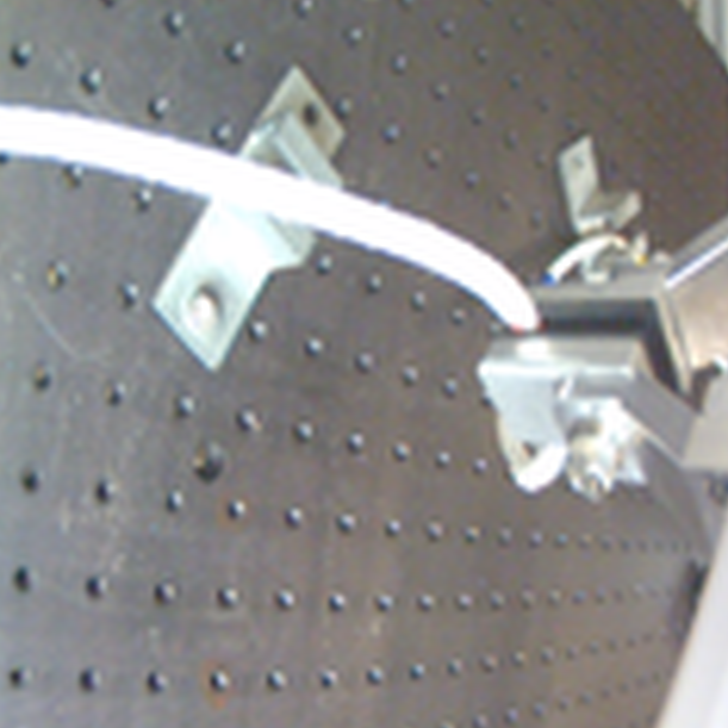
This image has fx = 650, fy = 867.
Estimate how far from the lens the surface at x=140, y=525 is. Answer in inches.
Answer:
8.3
The surface at x=395, y=494 is it farther from camera than the surface at x=90, y=401?
Answer:
Yes
Which sits closer to the camera, the surface at x=463, y=345 or the surface at x=569, y=662, in this frame?
Answer:
surface at x=463, y=345
Give the depth of the surface at x=351, y=158 relative to the camera. Answer in inches.
Answer:
10.3
What is the depth value of the surface at x=388, y=283? Answer in inches.
Answer:
10.8
